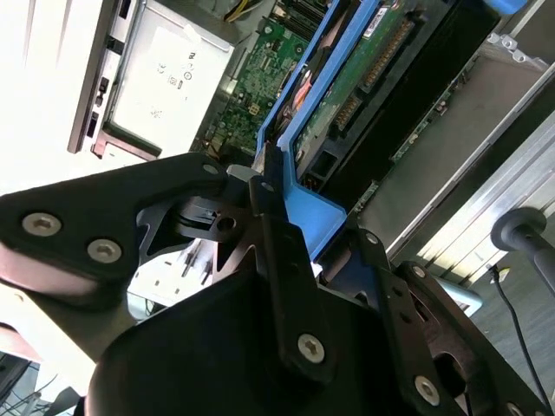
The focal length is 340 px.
Can you see whether the spot at pixel x=186, y=77 or the spot at pixel x=90, y=317 is farther from the camera? Answer: The spot at pixel x=186, y=77.
Can you see whether the spot at pixel x=432, y=296 or the spot at pixel x=20, y=382 is farther from the camera? Answer: The spot at pixel x=20, y=382.
Can you see whether the spot at pixel x=425, y=372 or the spot at pixel x=206, y=262 is farther from the camera? Answer: The spot at pixel x=206, y=262.
From where this photo was taken, how far away is the spot at pixel x=85, y=380 in centimetres? A rough figure will do. Answer: 6 cm.
Distance between the spot at pixel x=432, y=296 and the spot at pixel x=206, y=262 please
I need it in centimetres. A rough figure will do. Answer: 52 cm.
